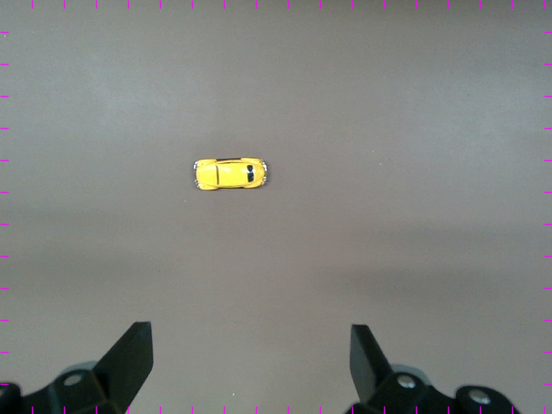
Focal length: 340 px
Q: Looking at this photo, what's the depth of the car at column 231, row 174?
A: 509 mm
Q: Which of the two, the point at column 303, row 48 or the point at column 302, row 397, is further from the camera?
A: the point at column 302, row 397
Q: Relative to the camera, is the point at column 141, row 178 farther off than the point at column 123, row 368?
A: yes
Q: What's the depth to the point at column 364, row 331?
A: 137 mm
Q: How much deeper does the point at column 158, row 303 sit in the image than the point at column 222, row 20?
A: 78 mm
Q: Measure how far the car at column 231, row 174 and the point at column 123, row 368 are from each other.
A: 403 mm
